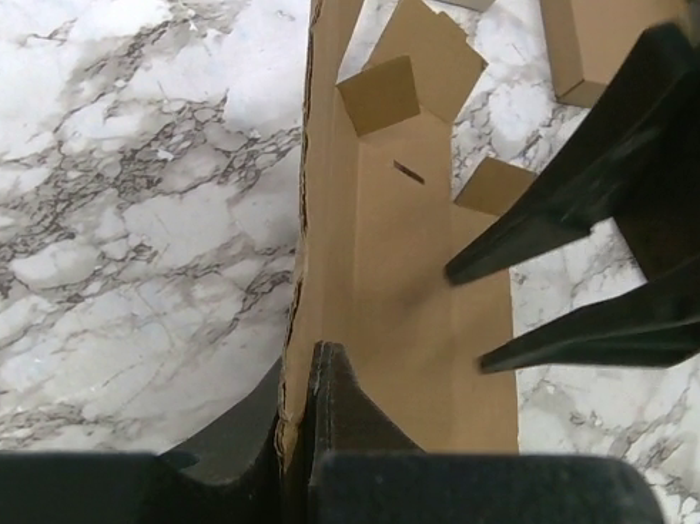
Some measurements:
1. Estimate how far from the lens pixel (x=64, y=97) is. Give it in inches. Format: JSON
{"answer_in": 11.9}
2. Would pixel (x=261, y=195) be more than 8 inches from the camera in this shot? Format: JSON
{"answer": true}
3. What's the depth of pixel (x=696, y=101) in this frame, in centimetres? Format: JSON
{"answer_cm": 17.6}
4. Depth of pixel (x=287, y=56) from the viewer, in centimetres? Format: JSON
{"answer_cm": 36.1}
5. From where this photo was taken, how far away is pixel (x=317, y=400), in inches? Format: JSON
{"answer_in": 3.9}
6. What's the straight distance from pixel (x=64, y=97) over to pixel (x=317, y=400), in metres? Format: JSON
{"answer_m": 0.275}
